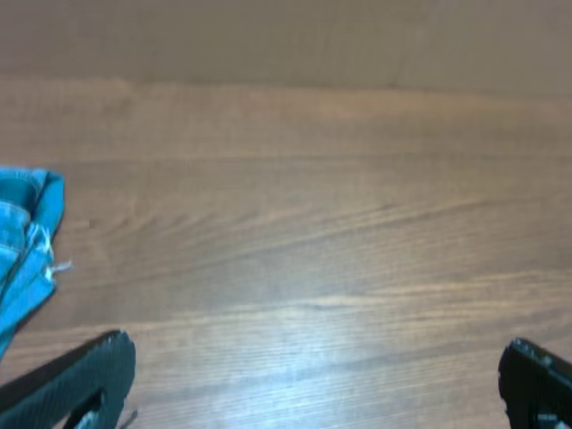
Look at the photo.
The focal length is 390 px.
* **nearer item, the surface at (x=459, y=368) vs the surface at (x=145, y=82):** The surface at (x=459, y=368)
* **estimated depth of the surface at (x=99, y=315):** 15.1 inches
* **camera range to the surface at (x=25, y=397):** 2.6 inches
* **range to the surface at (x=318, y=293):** 16.8 inches
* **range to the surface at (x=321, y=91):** 24.9 inches
